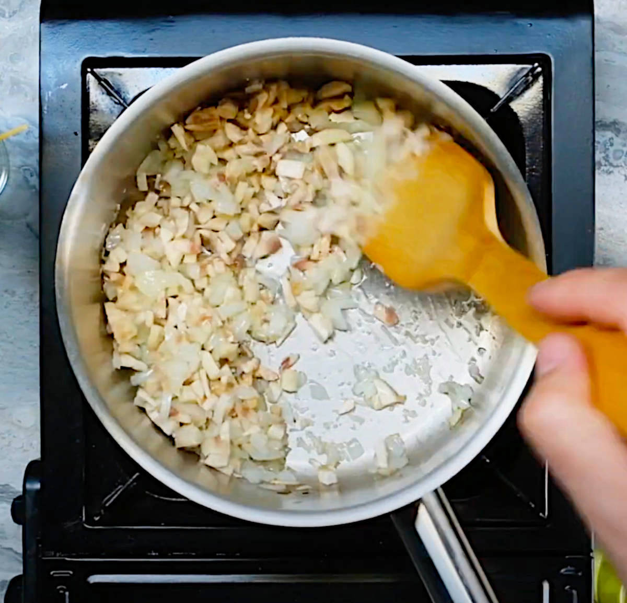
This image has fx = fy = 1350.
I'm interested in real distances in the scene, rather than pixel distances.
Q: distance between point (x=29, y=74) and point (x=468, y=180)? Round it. 23 cm
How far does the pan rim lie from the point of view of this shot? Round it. 59 cm
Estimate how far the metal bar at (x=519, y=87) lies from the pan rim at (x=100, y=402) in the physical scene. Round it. 24 cm
